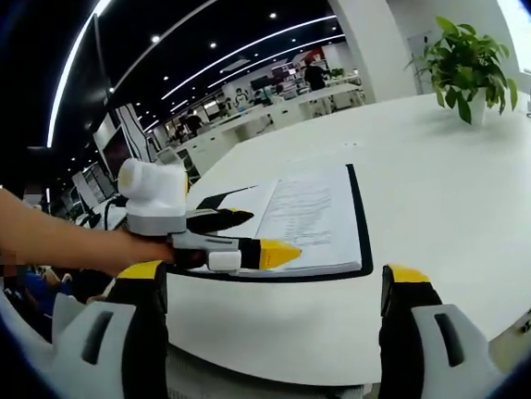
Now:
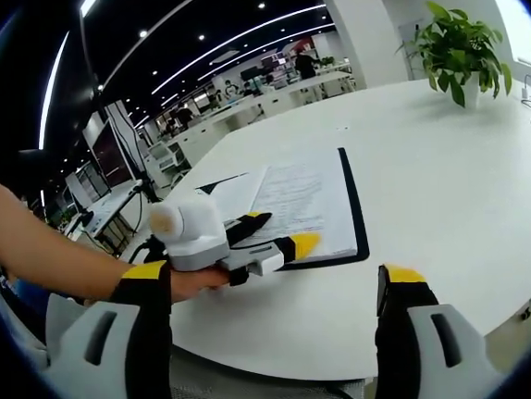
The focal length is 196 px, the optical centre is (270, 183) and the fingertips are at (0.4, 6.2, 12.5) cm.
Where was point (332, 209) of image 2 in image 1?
[340, 224]
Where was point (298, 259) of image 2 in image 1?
[305, 271]
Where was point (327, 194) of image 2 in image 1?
[336, 210]
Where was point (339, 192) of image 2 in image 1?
[346, 207]
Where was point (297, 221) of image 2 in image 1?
[305, 236]
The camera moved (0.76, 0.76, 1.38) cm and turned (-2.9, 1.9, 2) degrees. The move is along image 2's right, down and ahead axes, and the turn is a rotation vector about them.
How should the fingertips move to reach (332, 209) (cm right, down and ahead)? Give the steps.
Match in image 1: (340, 224)
Lens distortion: small
Corrected for the turn = (340, 224) rotated by (2.9, -1.9, -2) degrees = (333, 211)
Disparity in y = 211 - 209 = 2 px, too small to triangulate
Depth ≈ 28.6 cm
Right of the camera ≈ 9.5 cm
Down from the camera ≈ 3.8 cm
Offset = (right, down, depth) - fingertips = (9.5, 3.8, 28.6) - (0.4, 6.2, 12.5) = (9.1, -2.4, 16.1) cm
If I closed now, would that point be between the fingertips? no
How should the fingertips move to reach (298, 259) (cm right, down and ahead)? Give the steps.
Match in image 1: (305, 271)
Lens distortion: small
Corrected for the turn = (305, 271) rotated by (2.9, -1.9, -2) degrees = (300, 258)
Disparity in x = 300 - 298 = 2 px, too small to triangulate
Depth ≈ 24.2 cm
Right of the camera ≈ 3.6 cm
Down from the camera ≈ 10.0 cm
Offset = (right, down, depth) - fingertips = (3.6, 10.0, 24.2) - (0.4, 6.2, 12.5) = (3.2, 3.8, 11.7) cm
If I closed now, would that point be between the fingertips? no
